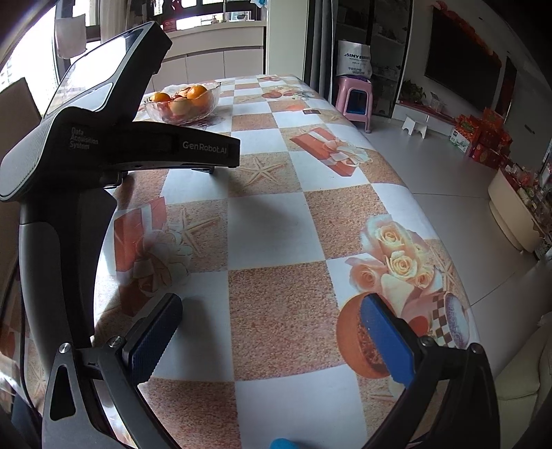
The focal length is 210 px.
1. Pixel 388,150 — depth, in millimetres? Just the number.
1385
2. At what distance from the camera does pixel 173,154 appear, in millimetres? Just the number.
92
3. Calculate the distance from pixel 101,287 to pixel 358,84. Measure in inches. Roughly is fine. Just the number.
72
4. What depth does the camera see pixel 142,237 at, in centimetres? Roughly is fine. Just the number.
14
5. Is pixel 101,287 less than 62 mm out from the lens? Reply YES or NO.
NO
